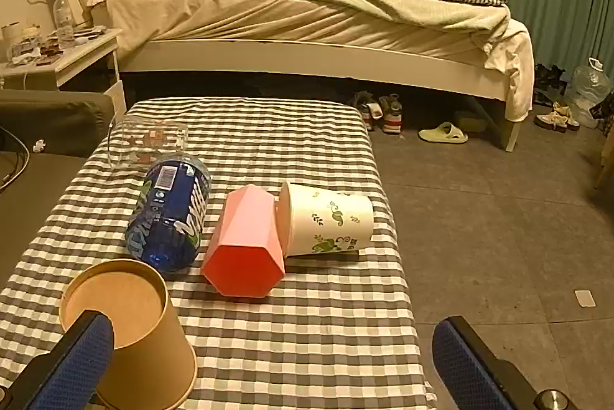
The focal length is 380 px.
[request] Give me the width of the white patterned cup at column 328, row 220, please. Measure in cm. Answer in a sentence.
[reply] The estimated width of the white patterned cup at column 328, row 220 is 5.8 centimetres.
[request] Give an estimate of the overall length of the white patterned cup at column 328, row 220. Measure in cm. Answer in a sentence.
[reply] Tip to tip, the white patterned cup at column 328, row 220 measures about 9.0 centimetres.
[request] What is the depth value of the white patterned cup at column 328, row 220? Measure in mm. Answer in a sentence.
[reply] The estimated depth of the white patterned cup at column 328, row 220 from the camera is 335 millimetres.
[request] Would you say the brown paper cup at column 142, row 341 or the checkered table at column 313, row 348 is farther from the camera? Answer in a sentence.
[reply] Looking at the brown paper cup at column 142, row 341 and the checkered table at column 313, row 348, the one further back is the checkered table.
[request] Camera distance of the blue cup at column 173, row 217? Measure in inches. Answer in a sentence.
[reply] From the lens, the blue cup at column 173, row 217 is about 12.6 inches away.
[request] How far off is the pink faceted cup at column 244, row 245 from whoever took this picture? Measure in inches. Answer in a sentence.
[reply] Seen from the camera, the pink faceted cup at column 244, row 245 lies at a depth of 11.7 inches.
